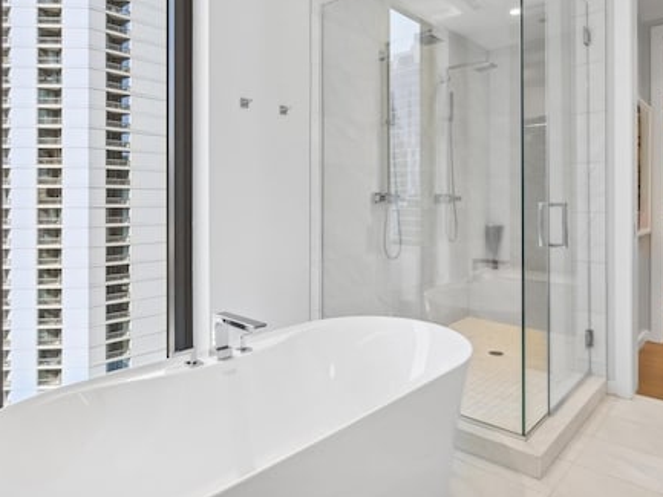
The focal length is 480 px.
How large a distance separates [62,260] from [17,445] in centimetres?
85

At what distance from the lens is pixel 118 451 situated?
1.59 m

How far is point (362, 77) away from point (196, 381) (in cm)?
181

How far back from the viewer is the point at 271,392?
1.99 meters

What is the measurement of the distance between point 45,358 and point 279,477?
1361 mm

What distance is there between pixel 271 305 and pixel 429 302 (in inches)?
33.3

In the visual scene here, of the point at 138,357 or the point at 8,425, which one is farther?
the point at 138,357

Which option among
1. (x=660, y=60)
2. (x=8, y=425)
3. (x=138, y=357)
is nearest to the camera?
(x=8, y=425)

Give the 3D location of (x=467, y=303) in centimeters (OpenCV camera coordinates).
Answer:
(71, 28, 248)

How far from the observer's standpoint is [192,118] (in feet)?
7.48

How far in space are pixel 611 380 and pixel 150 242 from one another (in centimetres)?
261

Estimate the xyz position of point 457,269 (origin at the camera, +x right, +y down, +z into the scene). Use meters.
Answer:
(0.67, 0.11, 2.54)

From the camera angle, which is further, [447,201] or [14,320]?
[447,201]

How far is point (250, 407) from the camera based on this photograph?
6.32ft

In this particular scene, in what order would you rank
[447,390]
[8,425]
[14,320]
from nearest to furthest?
1. [8,425]
2. [447,390]
3. [14,320]

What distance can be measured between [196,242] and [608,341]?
2333 mm

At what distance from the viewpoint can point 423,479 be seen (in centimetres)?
162

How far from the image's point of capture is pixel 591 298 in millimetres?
2709

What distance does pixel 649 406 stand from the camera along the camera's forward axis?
8.52 feet

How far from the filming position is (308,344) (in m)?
2.11

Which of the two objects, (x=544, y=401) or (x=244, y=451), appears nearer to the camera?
(x=244, y=451)

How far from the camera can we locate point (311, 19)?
8.78 feet

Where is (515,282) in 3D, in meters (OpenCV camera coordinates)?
(0.84, 0.15, 2.16)
